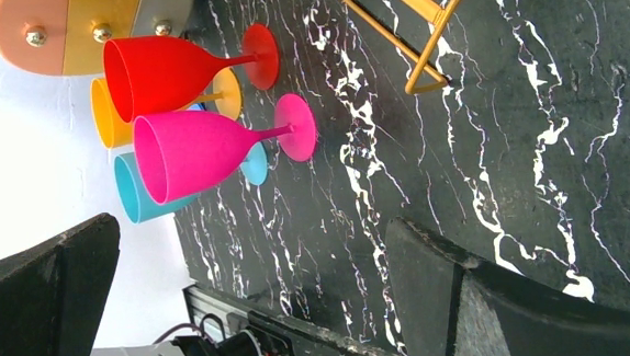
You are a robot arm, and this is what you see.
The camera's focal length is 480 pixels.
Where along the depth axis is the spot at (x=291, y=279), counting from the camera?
61.5 cm
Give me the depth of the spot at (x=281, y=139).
54.3 cm
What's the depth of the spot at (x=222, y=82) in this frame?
62.2 cm
